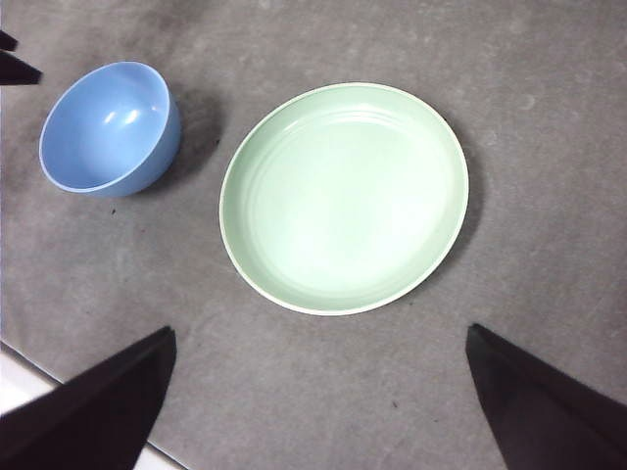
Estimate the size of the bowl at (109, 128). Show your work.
Real size ≈ 13.2 cm
Edges: (42, 129), (180, 129)
Size in the image = 180 − 42 = 138 px
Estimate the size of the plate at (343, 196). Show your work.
Real size ≈ 20.0 cm
Edges: (219, 199), (467, 199)
Size in the image = 467 − 219 = 248 px
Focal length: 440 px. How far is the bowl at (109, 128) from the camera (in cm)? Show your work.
Distance from the camera = focal length × real size / size in the image = 440 × 13.2 / 138 = 42.1 cm
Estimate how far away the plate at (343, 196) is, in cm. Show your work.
Distance from the camera = focal length × real size / size in the image = 440 × 20.0 / 248 = 35.5 cm
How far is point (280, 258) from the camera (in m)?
0.36
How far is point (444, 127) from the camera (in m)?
0.34
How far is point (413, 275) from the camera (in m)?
0.32
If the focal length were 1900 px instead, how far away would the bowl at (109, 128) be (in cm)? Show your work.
Distance from the camera = focal length × real size / size in the image = 1900 × 13.2 / 138 = 181.7 cm
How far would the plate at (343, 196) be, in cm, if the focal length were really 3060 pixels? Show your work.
Distance from the camera = focal length × real size / size in the image = 3060 × 20.0 / 248 = 246.8 cm
